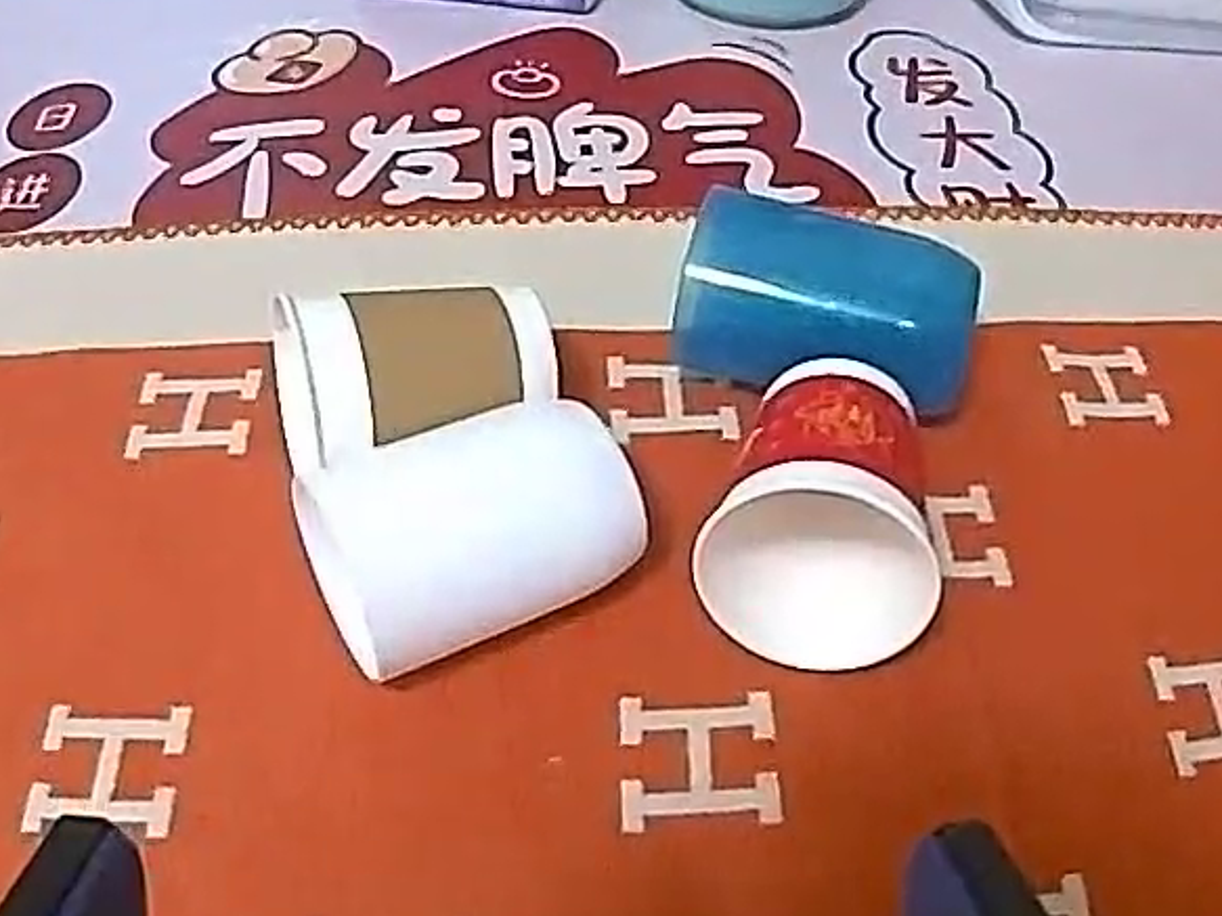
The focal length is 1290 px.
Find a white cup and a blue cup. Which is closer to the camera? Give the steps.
White cup: at (466, 539), depth ≈ 36.7 cm
Blue cup: at (824, 309), depth ≈ 43.1 cm
Depths: 36.7 < 43.1
Answer: white cup
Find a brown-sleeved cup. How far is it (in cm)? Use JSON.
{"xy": [409, 365], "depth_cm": 40.1}
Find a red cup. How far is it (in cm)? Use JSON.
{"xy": [814, 518], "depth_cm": 36.5}
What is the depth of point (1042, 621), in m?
0.401
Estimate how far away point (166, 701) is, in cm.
38.5
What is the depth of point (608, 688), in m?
0.388
